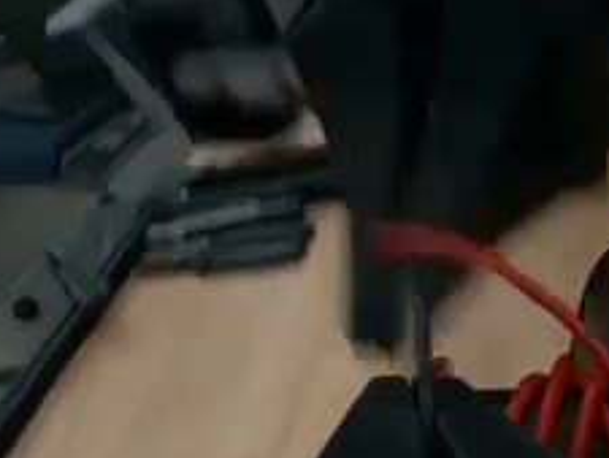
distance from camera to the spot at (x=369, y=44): 19.5 cm
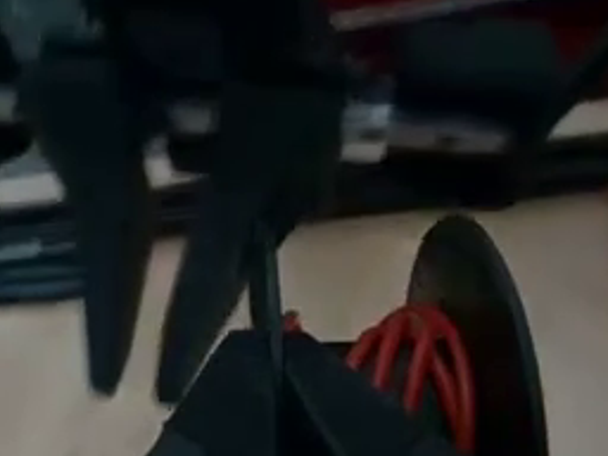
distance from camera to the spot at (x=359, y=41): 191.2 cm
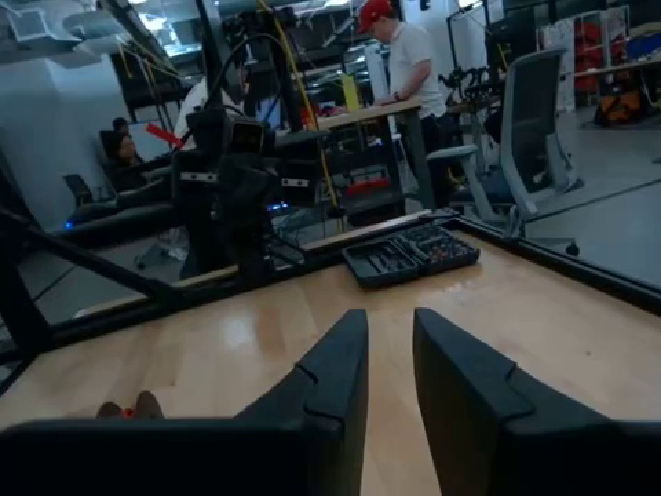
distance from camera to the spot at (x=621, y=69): 508.2 cm
